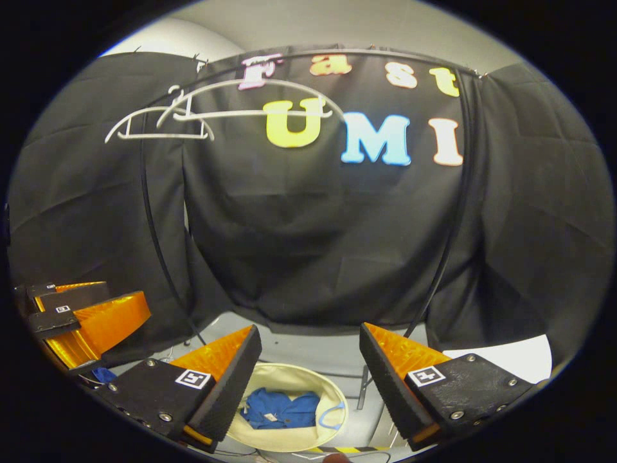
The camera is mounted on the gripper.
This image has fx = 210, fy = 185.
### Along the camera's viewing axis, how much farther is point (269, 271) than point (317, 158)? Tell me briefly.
Around 160 mm deeper.

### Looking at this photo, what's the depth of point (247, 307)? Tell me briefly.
I'd estimate 1181 mm.

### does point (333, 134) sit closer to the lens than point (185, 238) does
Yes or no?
yes

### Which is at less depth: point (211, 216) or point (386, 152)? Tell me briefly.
Point (386, 152).

